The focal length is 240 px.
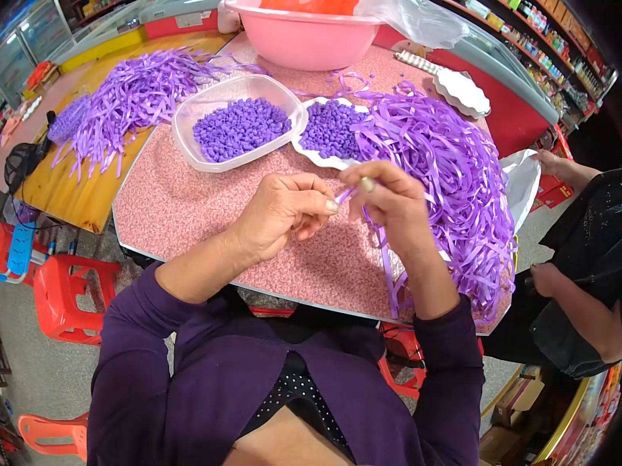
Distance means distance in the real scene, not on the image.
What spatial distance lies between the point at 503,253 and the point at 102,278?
4.600ft

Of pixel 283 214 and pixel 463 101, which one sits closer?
pixel 283 214

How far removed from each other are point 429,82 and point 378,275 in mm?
610

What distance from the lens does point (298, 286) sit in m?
0.340

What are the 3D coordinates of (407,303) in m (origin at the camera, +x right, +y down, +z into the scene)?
(0.155, 0.109, 0.345)

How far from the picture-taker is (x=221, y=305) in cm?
47.6

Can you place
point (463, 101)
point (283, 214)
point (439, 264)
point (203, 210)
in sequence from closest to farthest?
point (283, 214) → point (439, 264) → point (203, 210) → point (463, 101)

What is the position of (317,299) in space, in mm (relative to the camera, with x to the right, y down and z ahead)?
(10, 96, 336)

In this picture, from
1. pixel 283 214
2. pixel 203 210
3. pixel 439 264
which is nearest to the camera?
pixel 283 214

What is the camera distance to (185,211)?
353 mm

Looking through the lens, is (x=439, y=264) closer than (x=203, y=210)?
Yes

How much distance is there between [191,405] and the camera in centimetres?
15.5

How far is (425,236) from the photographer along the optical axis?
25.9cm

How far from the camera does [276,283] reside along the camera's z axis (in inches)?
13.29

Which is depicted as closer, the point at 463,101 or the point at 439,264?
the point at 439,264

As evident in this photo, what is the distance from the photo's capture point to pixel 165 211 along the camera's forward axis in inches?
13.77

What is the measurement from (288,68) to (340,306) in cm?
55.0

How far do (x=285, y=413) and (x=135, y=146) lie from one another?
0.541m

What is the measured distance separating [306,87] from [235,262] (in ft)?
1.430

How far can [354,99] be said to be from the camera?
1.556 ft

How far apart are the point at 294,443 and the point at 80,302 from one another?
139.1cm

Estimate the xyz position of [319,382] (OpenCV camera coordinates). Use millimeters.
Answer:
(12, 159, 219)

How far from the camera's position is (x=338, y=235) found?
37.1cm
